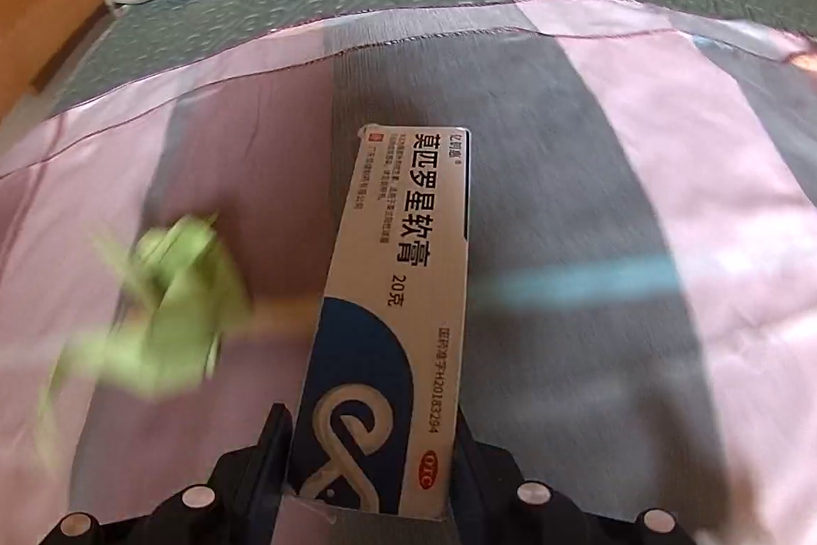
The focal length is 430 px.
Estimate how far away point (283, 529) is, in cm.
13.6
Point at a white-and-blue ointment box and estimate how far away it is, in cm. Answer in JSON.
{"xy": [395, 306], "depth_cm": 11.1}
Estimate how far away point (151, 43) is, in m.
0.349
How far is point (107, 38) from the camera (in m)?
0.413
